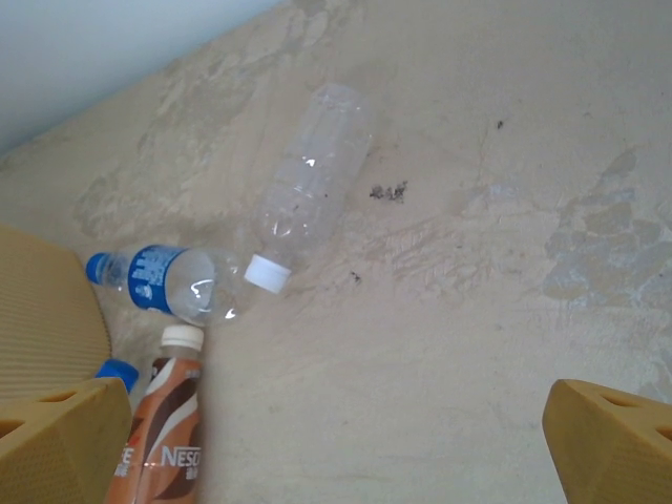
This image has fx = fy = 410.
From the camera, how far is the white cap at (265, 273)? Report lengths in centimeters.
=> Looking through the camera, the white cap at (265, 273) is about 30.3 cm away.
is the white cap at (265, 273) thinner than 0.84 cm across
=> no
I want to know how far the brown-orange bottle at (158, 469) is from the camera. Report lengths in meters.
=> The brown-orange bottle at (158, 469) is at a depth of 0.277 m.
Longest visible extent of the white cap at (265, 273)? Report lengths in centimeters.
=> From one end to the other, the white cap at (265, 273) is roughly 2.9 cm.
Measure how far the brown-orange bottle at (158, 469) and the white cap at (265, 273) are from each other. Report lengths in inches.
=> The distance of the brown-orange bottle at (158, 469) from the white cap at (265, 273) is about 5.9 in.
